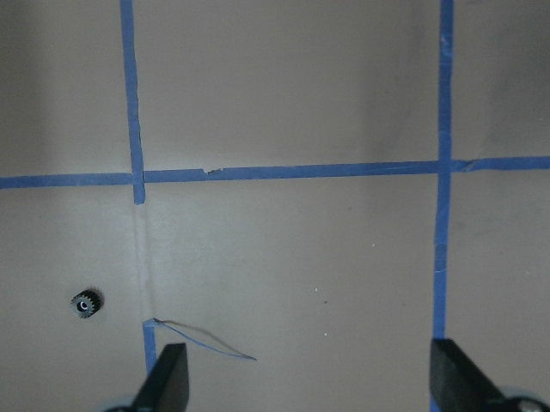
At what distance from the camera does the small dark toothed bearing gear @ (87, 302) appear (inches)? The depth is 13.4in.
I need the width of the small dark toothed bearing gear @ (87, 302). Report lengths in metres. I'd estimate 0.024m.
